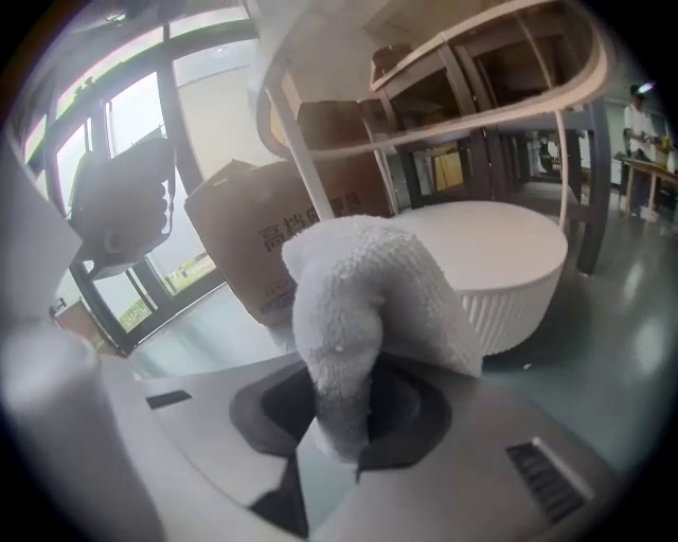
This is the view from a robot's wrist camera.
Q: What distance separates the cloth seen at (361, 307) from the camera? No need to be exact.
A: 6 centimetres
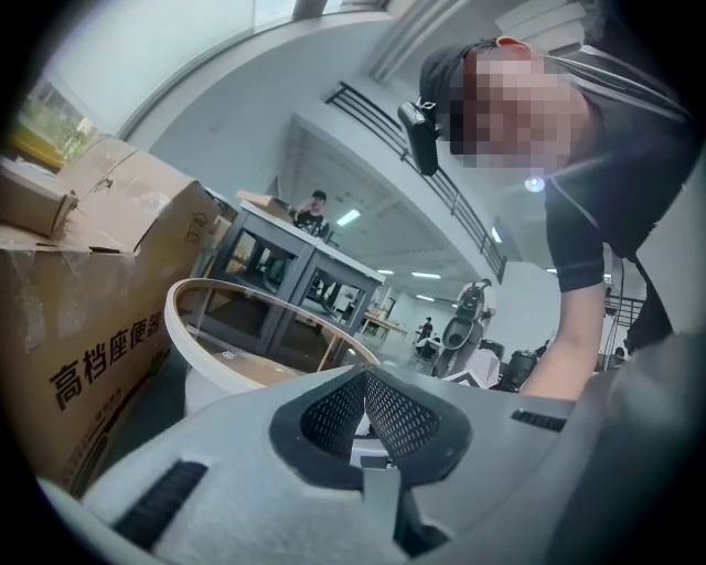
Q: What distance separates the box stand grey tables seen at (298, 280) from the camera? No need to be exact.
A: 77 centimetres
